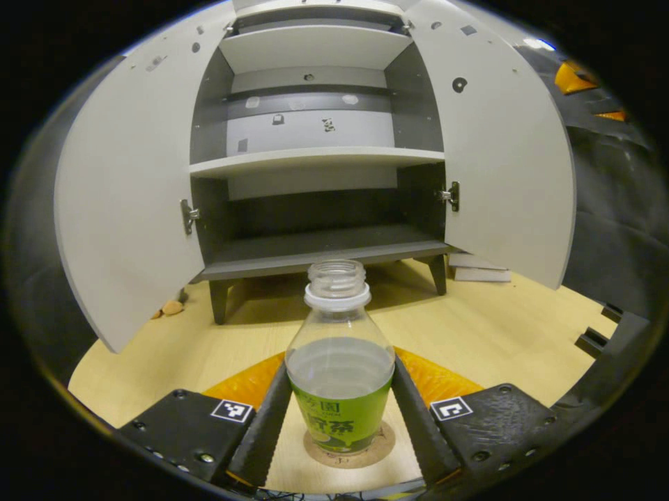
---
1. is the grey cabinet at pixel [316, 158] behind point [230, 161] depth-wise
yes
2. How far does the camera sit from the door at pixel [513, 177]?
20.4 cm
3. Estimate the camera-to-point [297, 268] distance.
34.0 cm
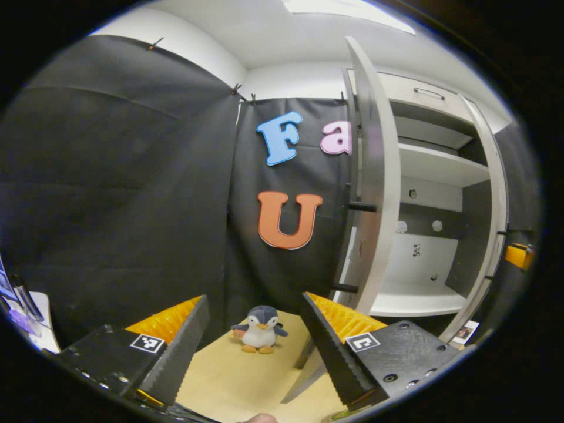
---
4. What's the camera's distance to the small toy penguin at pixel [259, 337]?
50.6 cm
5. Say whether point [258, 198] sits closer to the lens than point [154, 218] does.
no
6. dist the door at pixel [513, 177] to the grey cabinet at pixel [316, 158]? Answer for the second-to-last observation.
30.0 cm
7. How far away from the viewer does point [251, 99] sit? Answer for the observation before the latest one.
46.5 cm
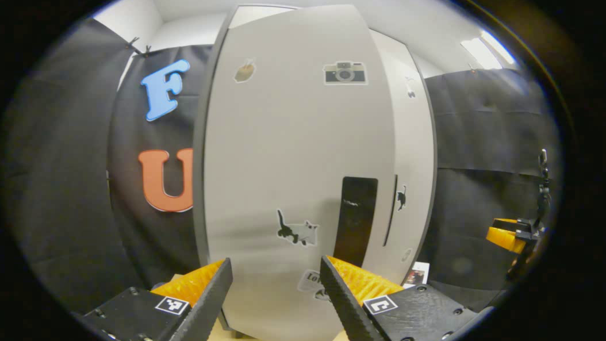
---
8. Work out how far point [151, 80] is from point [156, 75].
3.1 cm
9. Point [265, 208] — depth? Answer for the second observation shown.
98.4 cm
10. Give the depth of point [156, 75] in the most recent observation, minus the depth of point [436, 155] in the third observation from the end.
13.1 cm
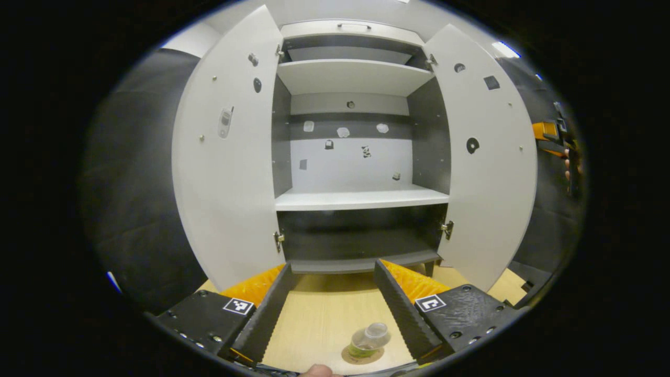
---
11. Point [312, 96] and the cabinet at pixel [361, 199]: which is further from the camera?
point [312, 96]
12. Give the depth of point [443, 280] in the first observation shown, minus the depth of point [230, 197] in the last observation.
21.7 cm
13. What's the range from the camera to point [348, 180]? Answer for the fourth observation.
63.5 cm
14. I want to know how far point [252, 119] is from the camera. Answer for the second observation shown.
108.3 cm
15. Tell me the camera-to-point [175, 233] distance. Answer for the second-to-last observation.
53.2 cm
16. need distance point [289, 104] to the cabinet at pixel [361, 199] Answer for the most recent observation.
47.5 cm
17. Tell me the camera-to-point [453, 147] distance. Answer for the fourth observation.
33.6 cm
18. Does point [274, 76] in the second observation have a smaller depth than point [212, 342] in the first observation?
no
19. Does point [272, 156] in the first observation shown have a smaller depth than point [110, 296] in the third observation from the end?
yes
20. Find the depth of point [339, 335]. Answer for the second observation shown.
7.8 cm
